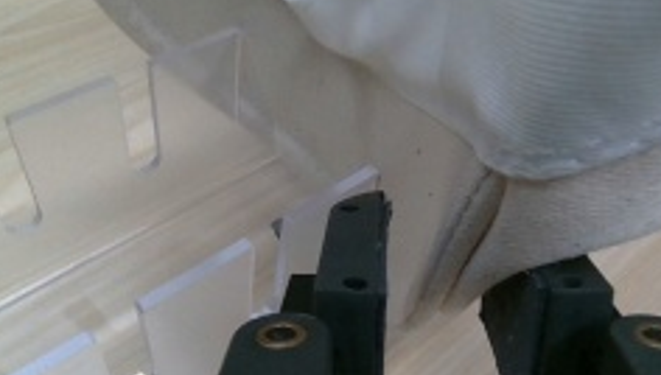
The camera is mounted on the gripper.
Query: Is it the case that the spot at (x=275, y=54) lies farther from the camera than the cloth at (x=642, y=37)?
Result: Yes
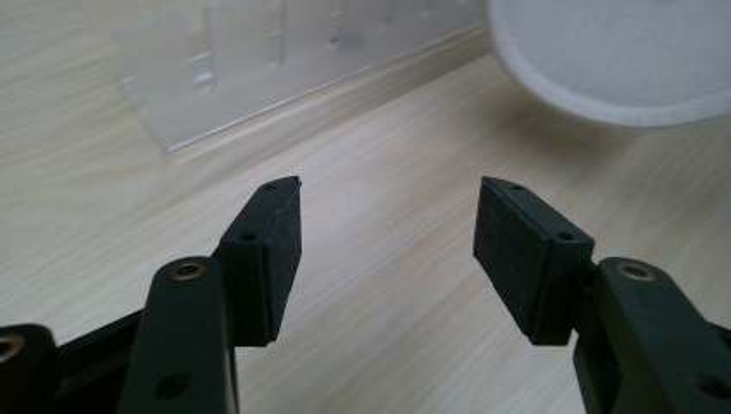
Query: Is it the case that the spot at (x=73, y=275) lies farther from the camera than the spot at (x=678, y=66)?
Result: No
